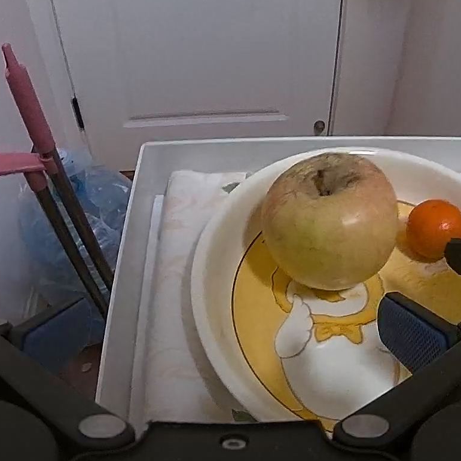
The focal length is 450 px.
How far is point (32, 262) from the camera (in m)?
0.851
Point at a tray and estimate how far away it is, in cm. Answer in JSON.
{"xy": [120, 291], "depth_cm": 20.8}
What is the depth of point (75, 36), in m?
1.091
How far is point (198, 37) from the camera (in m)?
1.119
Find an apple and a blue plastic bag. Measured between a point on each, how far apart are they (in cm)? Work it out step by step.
Apple: at (330, 219), depth ≈ 20.1 cm
Blue plastic bag: at (107, 202), depth ≈ 81.1 cm
Gap in the image plane ≈ 28.0 cm
Depth gap = 81.1 - 20.1 = 61.0 cm
Straight-line distance = √(gap in the image plane² + depth gap²) = √(28.0² + 61.0²) = 67.1 cm
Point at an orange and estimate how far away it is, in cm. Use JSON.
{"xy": [435, 228], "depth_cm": 23.7}
